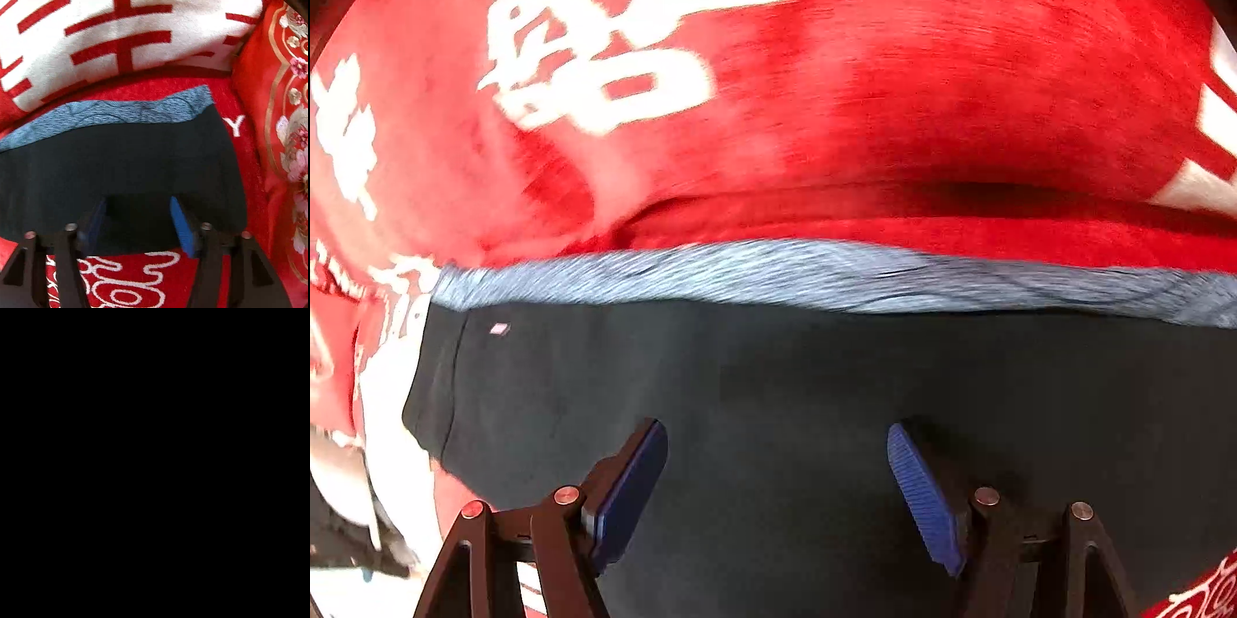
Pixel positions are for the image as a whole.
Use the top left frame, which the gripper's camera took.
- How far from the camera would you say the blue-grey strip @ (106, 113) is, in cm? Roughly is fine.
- Somewhere near 15cm.
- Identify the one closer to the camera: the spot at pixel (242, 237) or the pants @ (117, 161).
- The spot at pixel (242, 237) is closer.
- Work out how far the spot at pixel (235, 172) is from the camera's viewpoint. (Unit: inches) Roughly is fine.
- I'd say 5in.
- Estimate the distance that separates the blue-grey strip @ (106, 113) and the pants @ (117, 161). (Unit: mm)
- Somewhere around 58mm.
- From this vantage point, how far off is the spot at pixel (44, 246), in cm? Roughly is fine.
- Around 5cm.
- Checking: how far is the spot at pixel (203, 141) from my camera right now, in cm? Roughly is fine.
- 14cm.
